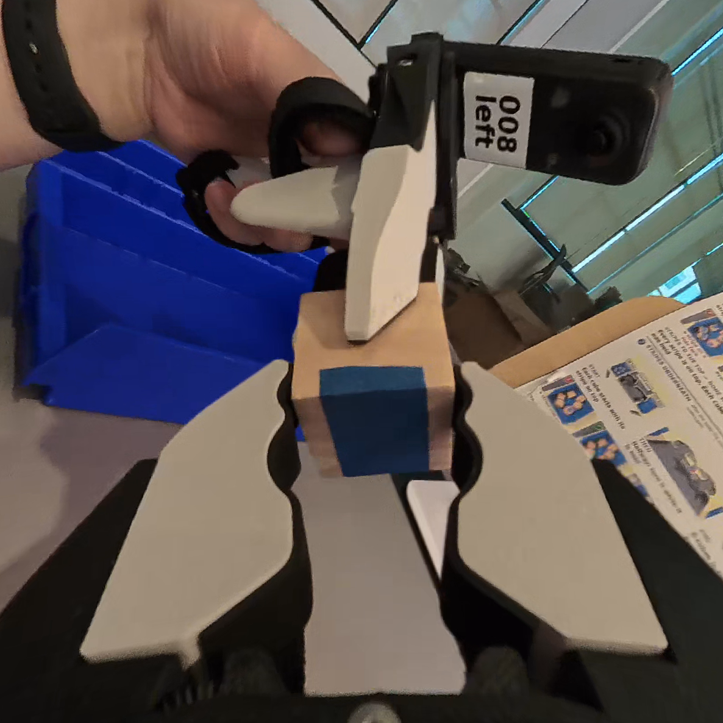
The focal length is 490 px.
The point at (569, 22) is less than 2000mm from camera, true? no
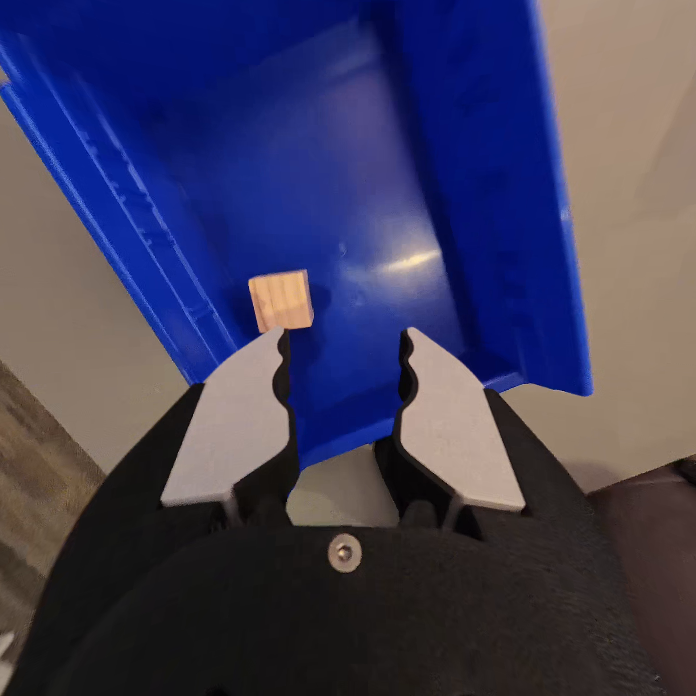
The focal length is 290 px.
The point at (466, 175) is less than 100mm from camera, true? no
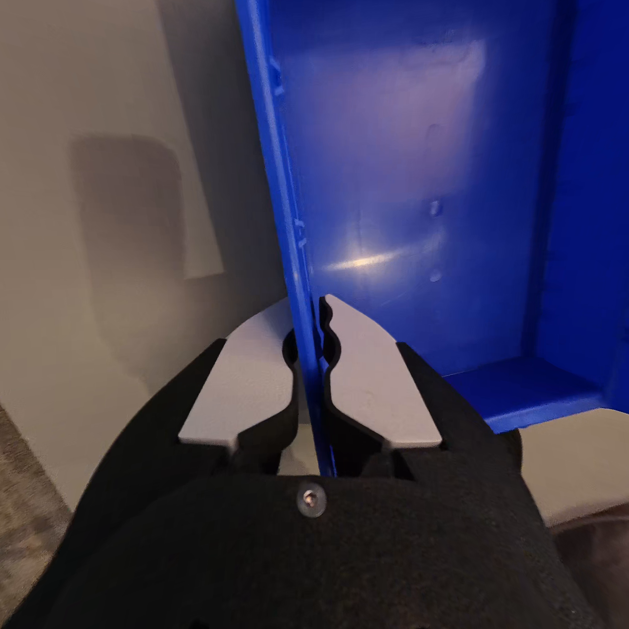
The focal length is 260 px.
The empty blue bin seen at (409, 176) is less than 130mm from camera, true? no
